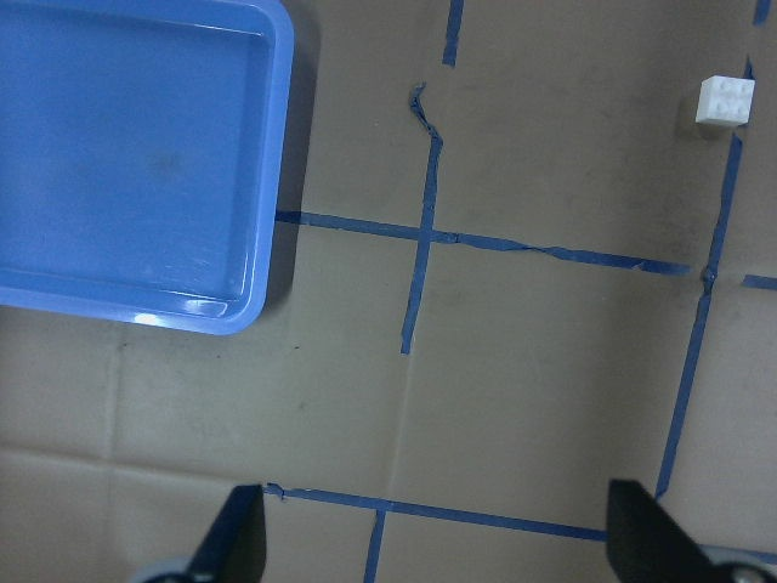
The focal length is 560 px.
Hit the blue plastic tray located at (x=143, y=106) sideways toward the farthest side edge of the frame. Which way is that, right or left?
right
To get the blue plastic tray located at (x=143, y=106) out of the picture by the shortest sideways route, do I slide it right or left?
left
Which way should the white block located at (x=726, y=96) slide to get farther from the centre of the photo, left or right?
right
